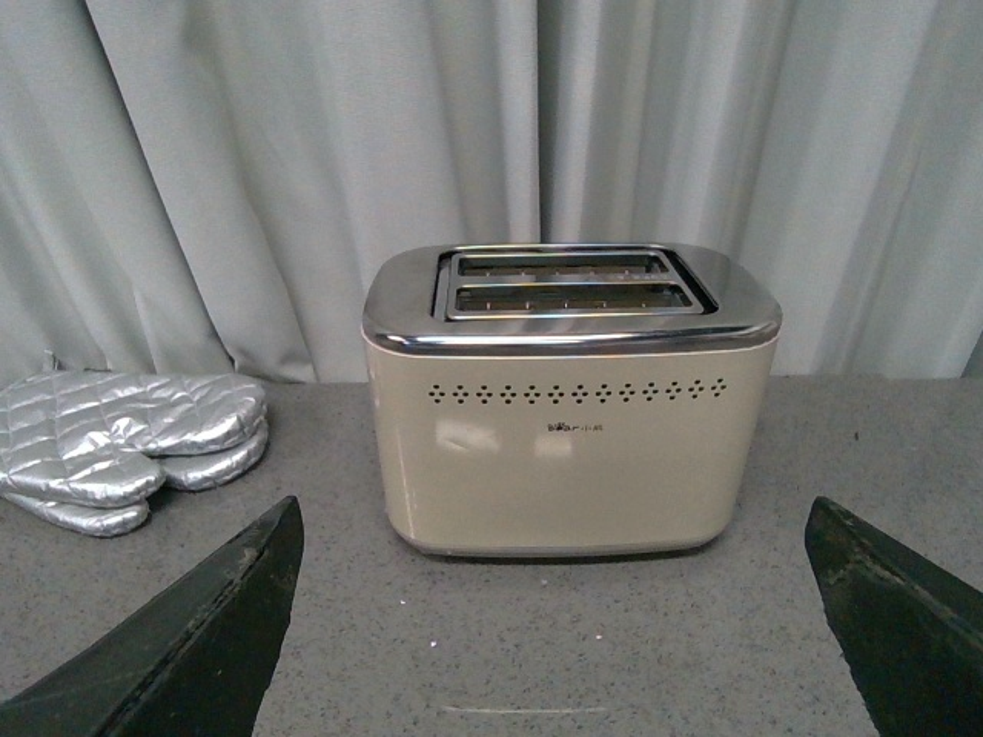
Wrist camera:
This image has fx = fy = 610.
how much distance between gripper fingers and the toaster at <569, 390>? Approximately 24.7 centimeters.
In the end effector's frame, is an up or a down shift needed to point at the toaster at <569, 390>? Down.
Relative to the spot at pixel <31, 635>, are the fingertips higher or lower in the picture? Higher.
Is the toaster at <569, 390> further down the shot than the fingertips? No.
